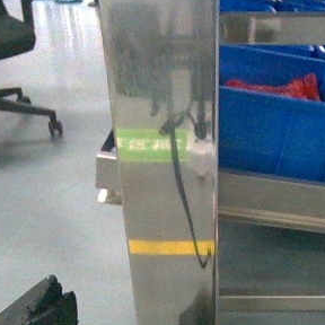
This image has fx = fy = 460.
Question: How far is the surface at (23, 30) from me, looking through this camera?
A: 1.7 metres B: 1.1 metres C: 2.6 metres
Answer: A: 1.7 metres

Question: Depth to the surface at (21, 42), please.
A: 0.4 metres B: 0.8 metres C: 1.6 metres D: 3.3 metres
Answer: C: 1.6 metres

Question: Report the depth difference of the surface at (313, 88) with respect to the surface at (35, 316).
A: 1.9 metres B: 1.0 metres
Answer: B: 1.0 metres

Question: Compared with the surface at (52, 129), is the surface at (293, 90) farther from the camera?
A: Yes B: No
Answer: B: No

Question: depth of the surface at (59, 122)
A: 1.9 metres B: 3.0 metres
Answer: A: 1.9 metres

